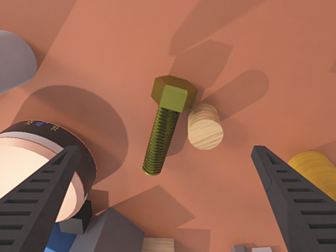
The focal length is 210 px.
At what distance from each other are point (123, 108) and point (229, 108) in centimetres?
7.9

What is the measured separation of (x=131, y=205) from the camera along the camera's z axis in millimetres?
211

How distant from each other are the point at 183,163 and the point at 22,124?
12.8 centimetres

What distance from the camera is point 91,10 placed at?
132mm

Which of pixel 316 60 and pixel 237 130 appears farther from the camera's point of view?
pixel 237 130

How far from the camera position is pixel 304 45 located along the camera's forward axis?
13.2 cm

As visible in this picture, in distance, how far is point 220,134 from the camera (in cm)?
13.6

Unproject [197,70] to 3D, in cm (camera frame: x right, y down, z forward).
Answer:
(2.0, -3.7, 14.4)

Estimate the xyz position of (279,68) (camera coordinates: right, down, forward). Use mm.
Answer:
(73, -38, 140)

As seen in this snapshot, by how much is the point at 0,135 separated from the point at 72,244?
13.4cm

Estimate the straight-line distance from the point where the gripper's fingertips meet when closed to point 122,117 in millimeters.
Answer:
60

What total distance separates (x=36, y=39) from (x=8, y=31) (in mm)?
19

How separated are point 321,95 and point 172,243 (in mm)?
192

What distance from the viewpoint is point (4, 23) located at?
139 mm

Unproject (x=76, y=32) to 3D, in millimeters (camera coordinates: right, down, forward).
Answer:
(-59, -61, 139)

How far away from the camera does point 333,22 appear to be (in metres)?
0.125

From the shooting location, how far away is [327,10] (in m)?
0.123

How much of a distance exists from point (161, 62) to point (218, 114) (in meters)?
0.056

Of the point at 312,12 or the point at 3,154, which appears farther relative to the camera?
the point at 3,154

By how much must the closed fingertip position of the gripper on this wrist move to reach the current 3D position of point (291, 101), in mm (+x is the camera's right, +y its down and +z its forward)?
(87, -31, 29)

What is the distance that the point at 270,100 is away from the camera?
0.150m

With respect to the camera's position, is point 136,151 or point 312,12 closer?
point 312,12

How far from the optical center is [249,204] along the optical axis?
0.651 feet

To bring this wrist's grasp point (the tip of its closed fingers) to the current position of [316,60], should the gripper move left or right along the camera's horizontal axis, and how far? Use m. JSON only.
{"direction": "right", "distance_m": 0.095}
